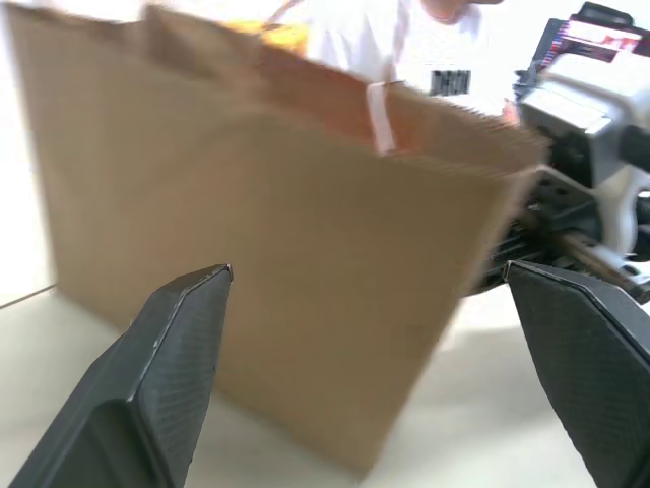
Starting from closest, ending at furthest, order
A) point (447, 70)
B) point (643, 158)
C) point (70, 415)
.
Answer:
point (70, 415), point (643, 158), point (447, 70)

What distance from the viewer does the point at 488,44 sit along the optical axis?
32.72 inches

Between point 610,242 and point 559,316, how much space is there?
0.485 feet

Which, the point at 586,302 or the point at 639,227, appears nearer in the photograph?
the point at 586,302

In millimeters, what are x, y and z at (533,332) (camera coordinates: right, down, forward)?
(46, 19, 87)

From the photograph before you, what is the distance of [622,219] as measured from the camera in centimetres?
18.8

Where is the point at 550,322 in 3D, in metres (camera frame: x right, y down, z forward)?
(0.046, 0.016, 0.081)

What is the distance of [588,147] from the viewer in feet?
0.551

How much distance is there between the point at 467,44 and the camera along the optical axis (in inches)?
32.44

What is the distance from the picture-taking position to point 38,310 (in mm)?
236

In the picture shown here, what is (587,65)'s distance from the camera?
0.591ft

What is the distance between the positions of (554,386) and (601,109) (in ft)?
0.464

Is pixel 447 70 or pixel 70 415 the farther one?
pixel 447 70

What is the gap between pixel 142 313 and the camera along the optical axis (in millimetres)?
71

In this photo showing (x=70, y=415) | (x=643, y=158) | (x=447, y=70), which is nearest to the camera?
(x=70, y=415)

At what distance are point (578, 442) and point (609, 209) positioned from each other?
0.155m

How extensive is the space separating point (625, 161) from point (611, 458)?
153 mm

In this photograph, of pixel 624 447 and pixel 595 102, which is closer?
pixel 624 447

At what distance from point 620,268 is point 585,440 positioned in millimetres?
133

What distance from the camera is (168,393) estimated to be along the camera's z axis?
0.204ft

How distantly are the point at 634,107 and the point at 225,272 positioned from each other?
17.7 centimetres

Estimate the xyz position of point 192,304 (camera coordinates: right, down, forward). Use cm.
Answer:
(-2.5, 1.1, 7.5)

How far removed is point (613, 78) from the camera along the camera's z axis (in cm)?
17.0
